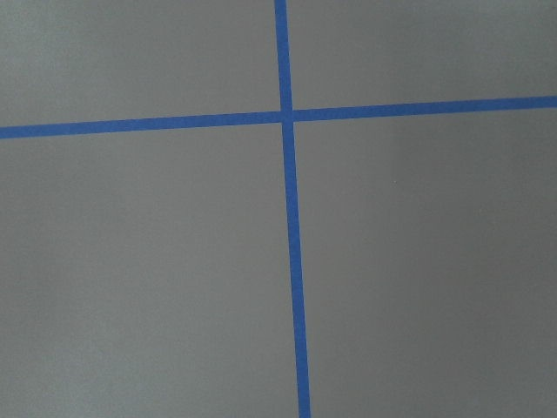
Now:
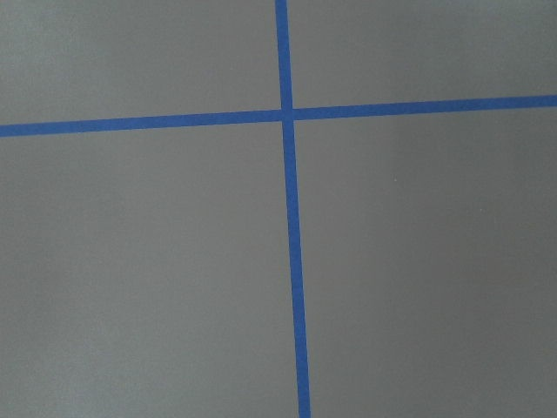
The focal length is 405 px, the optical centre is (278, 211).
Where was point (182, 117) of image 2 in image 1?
[182, 118]
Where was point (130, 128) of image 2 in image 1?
[131, 129]
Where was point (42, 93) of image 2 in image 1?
[42, 95]
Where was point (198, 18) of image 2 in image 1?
[198, 20]
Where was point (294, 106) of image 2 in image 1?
[294, 108]
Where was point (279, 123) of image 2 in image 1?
[279, 124]
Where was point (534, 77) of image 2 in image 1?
[533, 79]
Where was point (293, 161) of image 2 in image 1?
[293, 162]
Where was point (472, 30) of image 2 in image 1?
[471, 31]
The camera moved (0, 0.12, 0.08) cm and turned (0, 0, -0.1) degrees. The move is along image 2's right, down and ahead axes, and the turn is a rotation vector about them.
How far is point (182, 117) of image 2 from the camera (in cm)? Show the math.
Match in image 1: (182, 118)
Lens distortion: small
With the camera's turn undone = (182, 118) rotated by (0, 0, 0.1) degrees = (182, 118)
Disparity in y = 118 − 117 = 1 px, too small to triangulate
Depth by eye ≈ 34.5 cm
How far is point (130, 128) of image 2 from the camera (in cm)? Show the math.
Match in image 1: (131, 129)
Lens distortion: small
With the camera's turn undone = (131, 129) rotated by (0, 0, 0.1) degrees = (131, 129)
Disparity in x = 131 − 130 = 1 px, too small to triangulate
Depth by eye ≈ 34.5 cm
